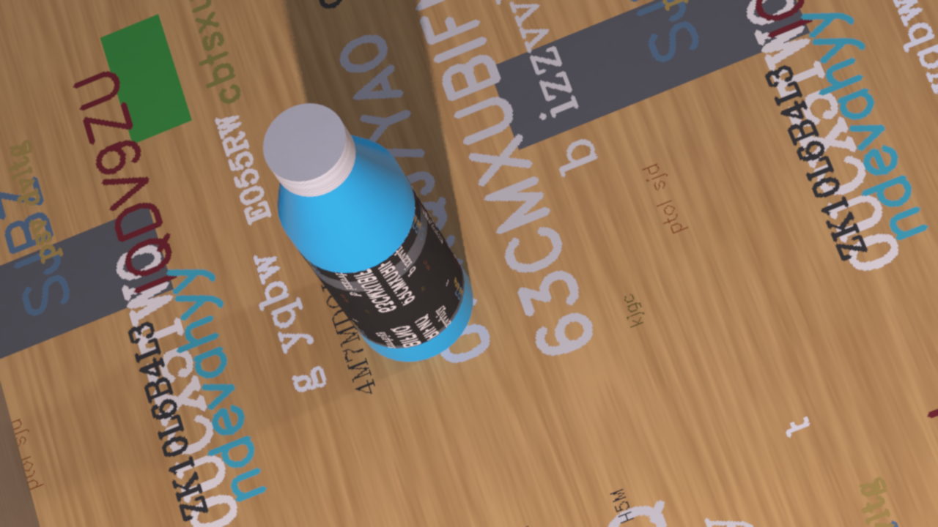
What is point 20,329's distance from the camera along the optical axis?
1.258 m

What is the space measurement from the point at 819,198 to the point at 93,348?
296mm

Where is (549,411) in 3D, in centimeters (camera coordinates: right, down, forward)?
(3.1, 5.7, 118.9)

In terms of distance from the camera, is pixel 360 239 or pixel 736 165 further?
pixel 736 165

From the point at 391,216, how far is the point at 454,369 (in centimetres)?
11.1

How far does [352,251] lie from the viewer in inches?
43.83

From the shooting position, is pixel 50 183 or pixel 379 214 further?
pixel 50 183

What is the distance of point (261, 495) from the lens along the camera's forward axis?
120.4cm

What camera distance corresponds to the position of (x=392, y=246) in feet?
3.687

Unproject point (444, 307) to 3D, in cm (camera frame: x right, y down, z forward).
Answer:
(-0.9, 1.7, 118.5)

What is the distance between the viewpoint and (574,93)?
1.240 metres

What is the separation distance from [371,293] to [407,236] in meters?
0.030

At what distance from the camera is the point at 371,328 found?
3.879 ft

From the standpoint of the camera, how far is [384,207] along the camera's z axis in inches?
43.68

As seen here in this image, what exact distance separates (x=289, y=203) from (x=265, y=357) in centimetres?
13.6

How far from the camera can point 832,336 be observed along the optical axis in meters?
1.174

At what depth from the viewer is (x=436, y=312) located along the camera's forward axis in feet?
3.878

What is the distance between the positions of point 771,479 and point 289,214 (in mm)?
208

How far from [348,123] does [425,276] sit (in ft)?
0.402

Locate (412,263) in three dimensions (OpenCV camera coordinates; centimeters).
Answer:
(-2.1, 0.0, 114.3)

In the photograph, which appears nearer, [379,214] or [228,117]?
[379,214]
